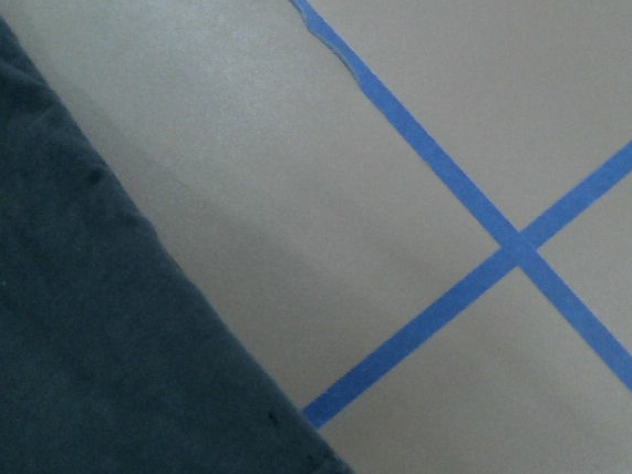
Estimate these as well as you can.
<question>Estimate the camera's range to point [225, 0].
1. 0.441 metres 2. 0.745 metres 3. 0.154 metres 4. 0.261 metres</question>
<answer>4</answer>
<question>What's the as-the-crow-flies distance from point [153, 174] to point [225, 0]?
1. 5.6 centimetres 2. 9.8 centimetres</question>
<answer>2</answer>
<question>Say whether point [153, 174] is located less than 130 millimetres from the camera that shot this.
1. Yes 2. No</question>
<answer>2</answer>
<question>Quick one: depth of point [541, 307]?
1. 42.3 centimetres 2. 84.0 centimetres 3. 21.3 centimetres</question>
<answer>3</answer>
